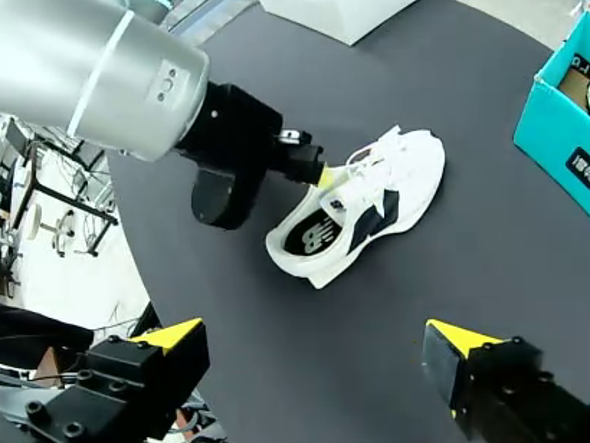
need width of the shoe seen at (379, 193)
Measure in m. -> 0.112 m
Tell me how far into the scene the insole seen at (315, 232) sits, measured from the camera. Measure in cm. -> 42.3 cm
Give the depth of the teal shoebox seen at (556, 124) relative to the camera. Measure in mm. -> 295 mm
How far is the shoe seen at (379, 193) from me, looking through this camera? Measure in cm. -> 38.8 cm
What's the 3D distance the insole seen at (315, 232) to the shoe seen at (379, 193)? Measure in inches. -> 4.1 in
